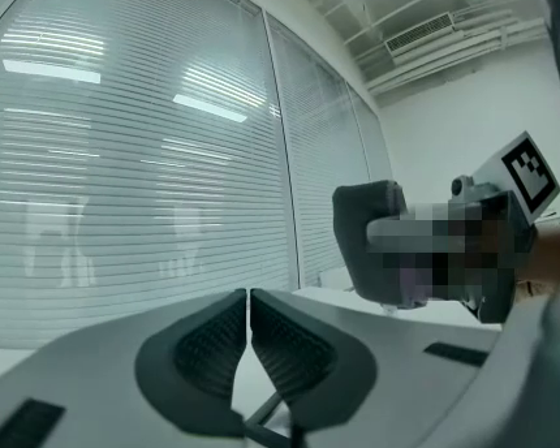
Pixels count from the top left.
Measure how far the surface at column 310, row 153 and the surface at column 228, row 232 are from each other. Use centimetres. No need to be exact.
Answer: Around 61 cm, point to point.
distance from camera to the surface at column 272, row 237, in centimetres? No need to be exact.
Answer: It's about 71 cm away.
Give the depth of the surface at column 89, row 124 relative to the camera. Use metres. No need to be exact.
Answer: Its depth is about 0.28 m.
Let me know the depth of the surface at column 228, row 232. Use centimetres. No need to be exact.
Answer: It's about 57 cm away.
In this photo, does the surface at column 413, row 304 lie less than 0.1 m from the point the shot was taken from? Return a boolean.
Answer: false
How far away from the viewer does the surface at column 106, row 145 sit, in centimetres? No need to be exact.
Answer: The surface at column 106, row 145 sits about 31 cm away.
